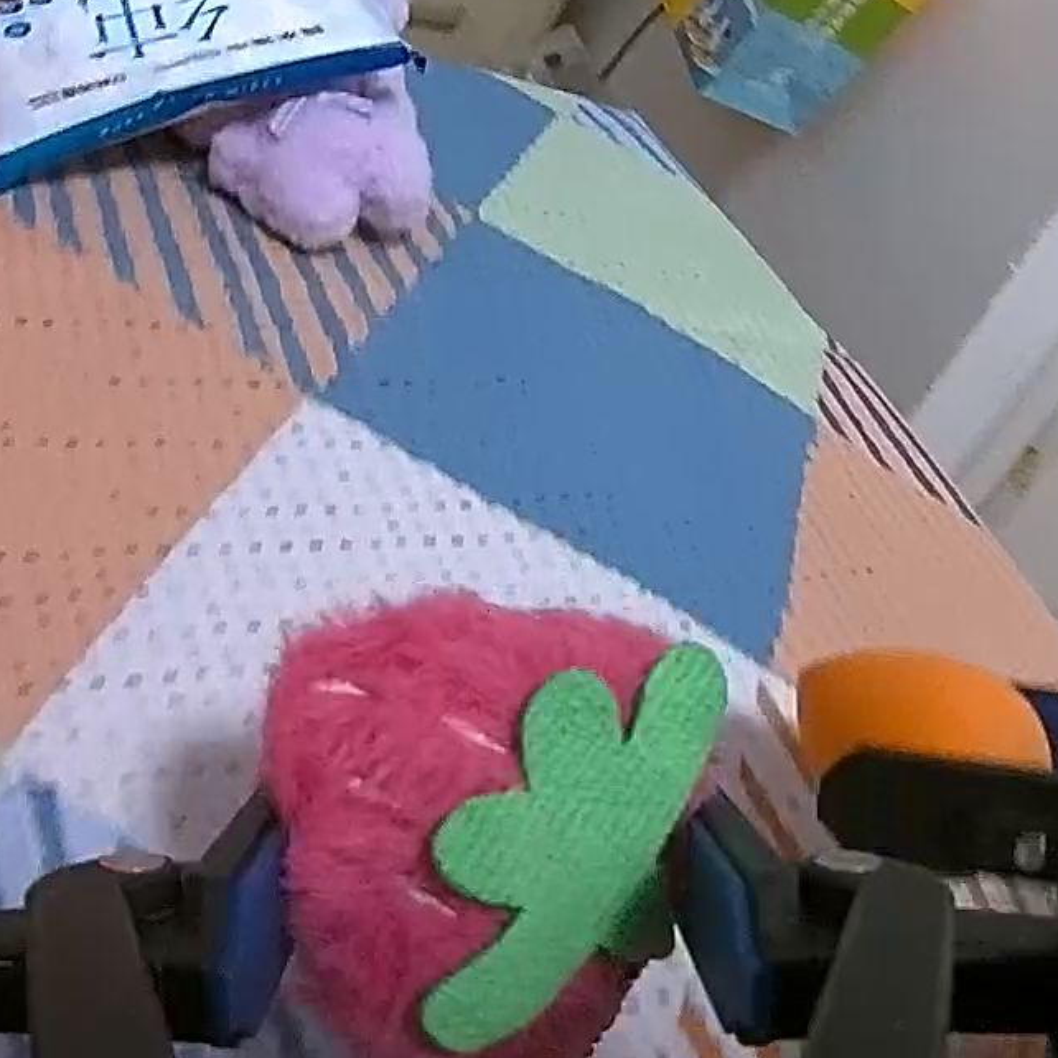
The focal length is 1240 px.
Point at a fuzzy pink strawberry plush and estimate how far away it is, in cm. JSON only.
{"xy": [467, 803], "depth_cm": 12.6}
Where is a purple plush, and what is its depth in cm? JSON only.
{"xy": [327, 163], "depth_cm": 32.2}
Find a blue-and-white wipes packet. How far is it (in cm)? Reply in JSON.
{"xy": [167, 46], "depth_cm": 30.9}
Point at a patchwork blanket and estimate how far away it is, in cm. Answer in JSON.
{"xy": [564, 426], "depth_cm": 31.7}
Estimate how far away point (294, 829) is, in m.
0.132
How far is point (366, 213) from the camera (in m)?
0.334
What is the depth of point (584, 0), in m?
1.254
